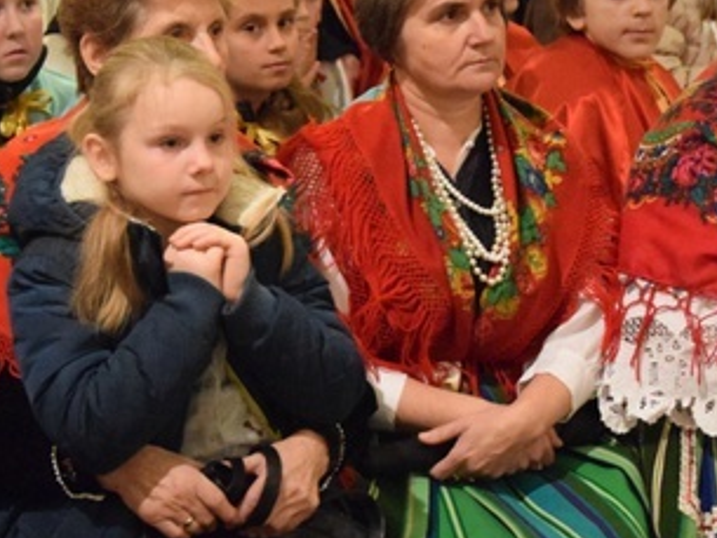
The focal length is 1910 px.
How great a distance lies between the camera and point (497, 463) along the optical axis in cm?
286

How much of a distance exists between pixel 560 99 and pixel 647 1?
270mm

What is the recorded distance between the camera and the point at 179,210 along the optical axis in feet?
8.22

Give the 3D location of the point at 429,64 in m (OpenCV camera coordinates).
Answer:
(0.11, -0.32, 2.98)

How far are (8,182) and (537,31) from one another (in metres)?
2.37

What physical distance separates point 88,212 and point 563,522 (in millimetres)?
842

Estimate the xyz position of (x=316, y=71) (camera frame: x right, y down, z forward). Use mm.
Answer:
(-95, -442, 4260)

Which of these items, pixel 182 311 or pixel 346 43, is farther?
pixel 346 43

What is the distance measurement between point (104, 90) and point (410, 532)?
0.80 metres

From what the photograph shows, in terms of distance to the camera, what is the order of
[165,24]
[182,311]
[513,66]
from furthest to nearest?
[513,66] > [165,24] > [182,311]

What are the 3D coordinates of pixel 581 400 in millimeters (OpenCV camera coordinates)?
(340, 200, 2942)

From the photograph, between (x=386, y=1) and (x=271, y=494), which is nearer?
(x=271, y=494)

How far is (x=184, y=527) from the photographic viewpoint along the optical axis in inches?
98.3

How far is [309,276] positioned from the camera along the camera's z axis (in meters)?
2.69

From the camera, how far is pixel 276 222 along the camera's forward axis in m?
2.61

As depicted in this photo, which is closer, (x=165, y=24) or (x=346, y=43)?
(x=165, y=24)

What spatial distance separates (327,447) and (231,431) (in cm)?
14

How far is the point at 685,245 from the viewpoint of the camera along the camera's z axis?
286cm

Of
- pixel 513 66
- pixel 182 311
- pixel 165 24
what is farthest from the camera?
pixel 513 66

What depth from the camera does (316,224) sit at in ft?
9.66

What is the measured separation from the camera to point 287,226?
2633 mm

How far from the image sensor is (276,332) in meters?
2.47

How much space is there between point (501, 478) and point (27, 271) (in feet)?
2.69
